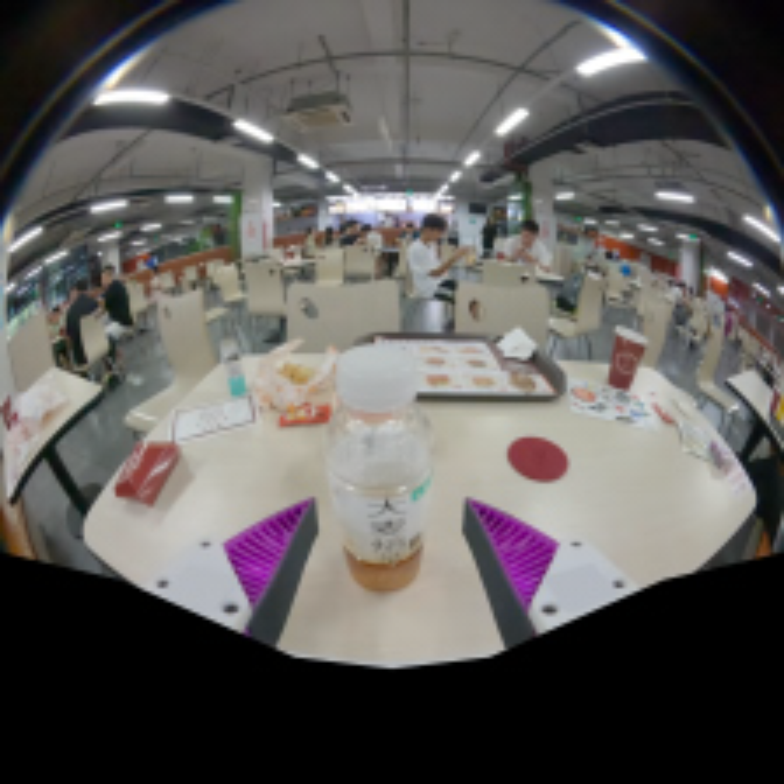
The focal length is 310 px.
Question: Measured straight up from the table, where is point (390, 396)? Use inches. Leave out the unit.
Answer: 7.6

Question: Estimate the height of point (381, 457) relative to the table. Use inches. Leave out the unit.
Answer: 6.4

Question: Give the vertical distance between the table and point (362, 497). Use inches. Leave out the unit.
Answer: 5.4

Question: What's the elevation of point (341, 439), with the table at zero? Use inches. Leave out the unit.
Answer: 6.6

